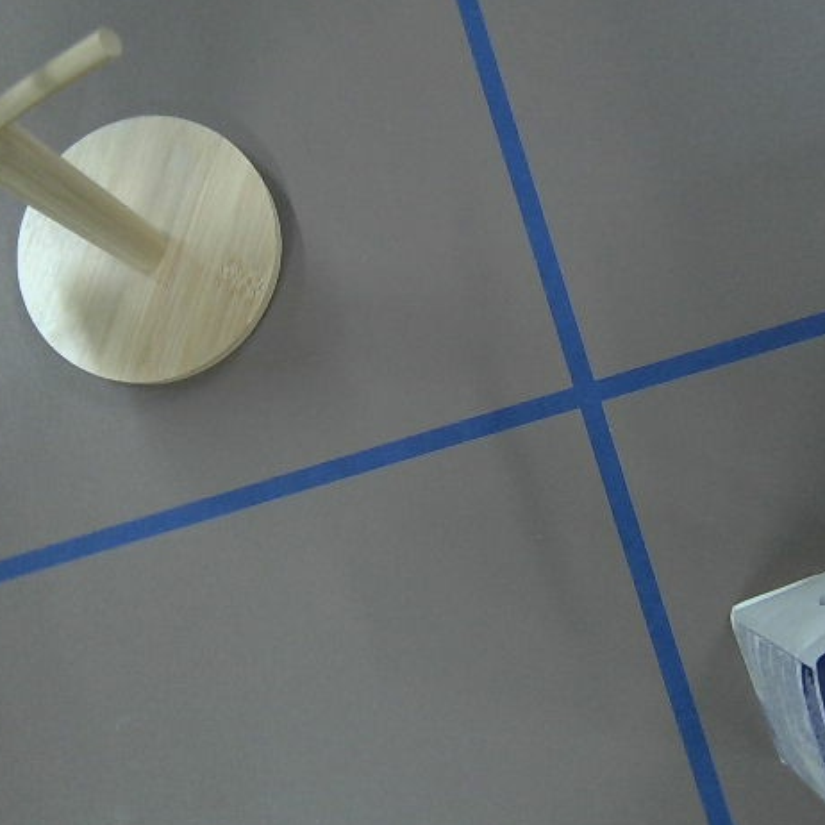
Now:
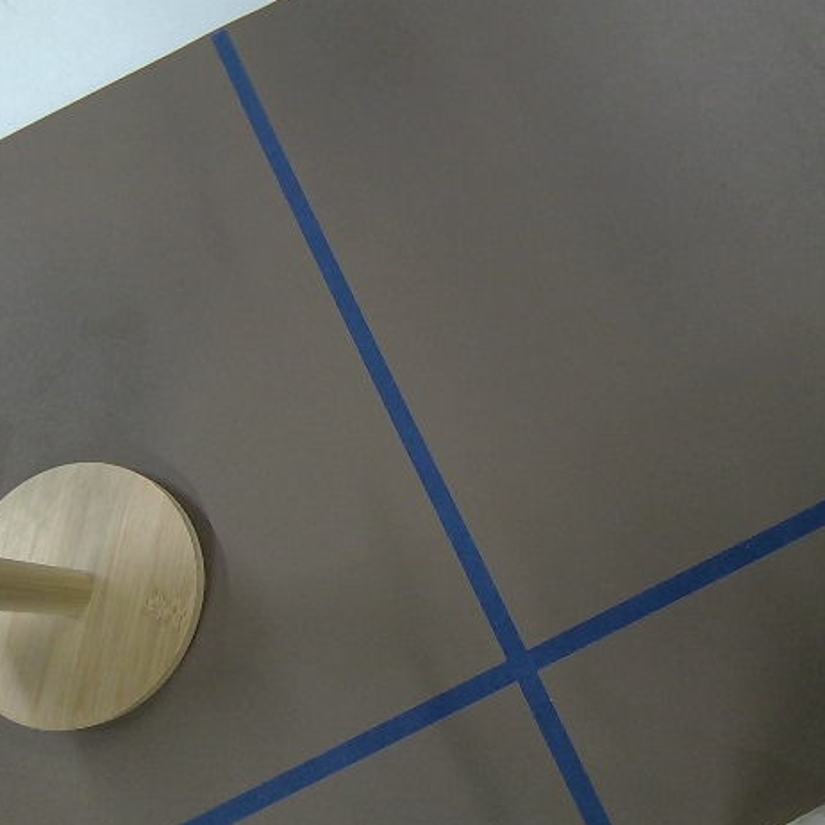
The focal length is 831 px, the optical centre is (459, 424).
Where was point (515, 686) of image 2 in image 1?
[577, 412]
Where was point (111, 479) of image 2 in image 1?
[197, 138]
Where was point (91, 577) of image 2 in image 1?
[167, 235]
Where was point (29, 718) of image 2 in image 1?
[92, 364]
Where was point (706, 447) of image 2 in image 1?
[815, 212]
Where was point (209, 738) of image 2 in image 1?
[268, 413]
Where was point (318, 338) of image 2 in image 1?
[430, 31]
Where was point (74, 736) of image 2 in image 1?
[132, 391]
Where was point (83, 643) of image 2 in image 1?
[152, 299]
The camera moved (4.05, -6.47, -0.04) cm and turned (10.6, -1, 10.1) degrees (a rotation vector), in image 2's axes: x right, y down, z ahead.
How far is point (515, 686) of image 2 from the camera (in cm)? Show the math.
Same point in image 1: (577, 412)
Lens distortion: small
Without the rotation = (577, 412) rotated by (-10.6, 1, -10.1) degrees = (603, 544)
Shift in y = 544 - 686 = -142 px
Pixels from centre = 544 - 424 = 120 px
Depth = (focal length * move down - pixels from centre * move ahead) / shift = (831 * (-6.47) - 120 * (-0.04)) / (-142) = (-5376.57 - (-4.8)) / (-142) = -5371.77 / (-142) = 37.8 cm
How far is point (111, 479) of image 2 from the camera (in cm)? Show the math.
Same point in image 1: (197, 138)
Lens distortion: small
Without the rotation = (197, 138) rotated by (-10.6, 1, -10.1) degrees = (192, 348)
Shift in y = 348 - 479 = -131 px
Pixels from centre = 348 - 424 = -76 px
Depth = (focal length * move down - pixels from centre * move ahead) / shift = (831 * (-6.47) - (-76) * (-0.04)) / (-131) = (-5376.57 - 3.04) / (-131) = -5379.61 / (-131) = 41.1 cm
